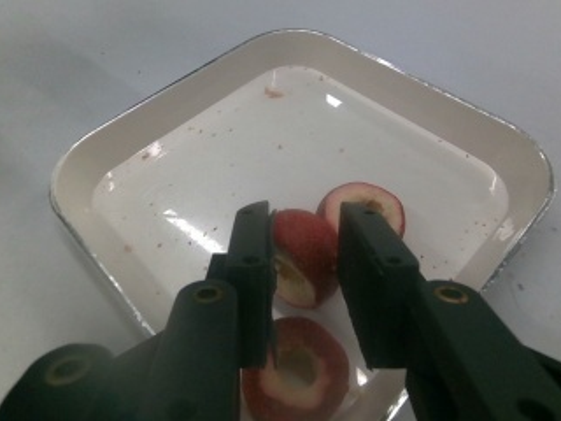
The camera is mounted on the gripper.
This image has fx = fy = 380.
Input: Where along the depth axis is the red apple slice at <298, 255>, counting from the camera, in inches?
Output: Measured from the camera, the red apple slice at <298, 255> is 3.9 inches away.
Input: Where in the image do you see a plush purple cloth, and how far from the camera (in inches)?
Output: The camera can't see the plush purple cloth from here.
